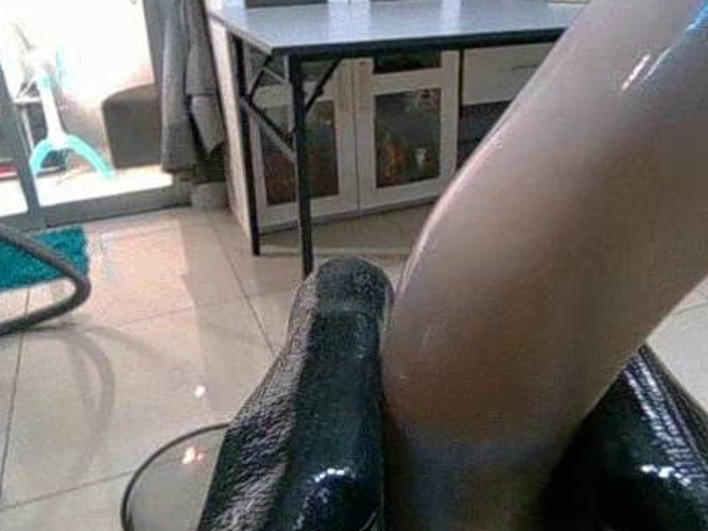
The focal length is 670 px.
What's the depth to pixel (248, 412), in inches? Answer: approx. 2.7 in
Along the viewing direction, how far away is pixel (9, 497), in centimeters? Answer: approx. 112.3 cm
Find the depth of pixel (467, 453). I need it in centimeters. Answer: approx. 6.4 cm
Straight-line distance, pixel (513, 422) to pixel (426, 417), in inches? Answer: approx. 0.3 in
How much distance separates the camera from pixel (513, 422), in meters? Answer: approx. 0.060 m
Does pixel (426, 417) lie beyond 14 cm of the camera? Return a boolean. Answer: false
